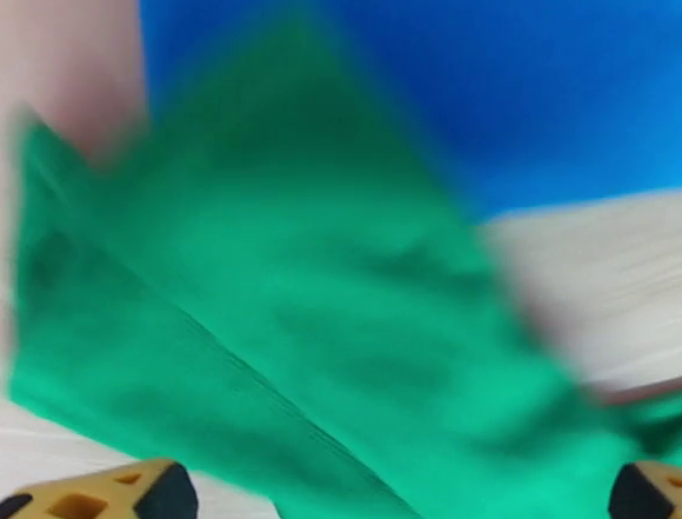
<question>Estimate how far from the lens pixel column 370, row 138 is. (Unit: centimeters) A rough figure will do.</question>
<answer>12 cm</answer>
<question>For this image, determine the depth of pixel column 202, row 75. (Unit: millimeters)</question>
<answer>115 mm</answer>
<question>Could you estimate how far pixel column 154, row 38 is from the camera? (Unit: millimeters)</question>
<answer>112 mm</answer>
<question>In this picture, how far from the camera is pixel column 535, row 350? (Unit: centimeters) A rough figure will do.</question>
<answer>15 cm</answer>
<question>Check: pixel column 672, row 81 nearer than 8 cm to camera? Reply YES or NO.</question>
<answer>NO</answer>
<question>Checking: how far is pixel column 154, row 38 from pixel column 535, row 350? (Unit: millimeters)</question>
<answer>149 mm</answer>
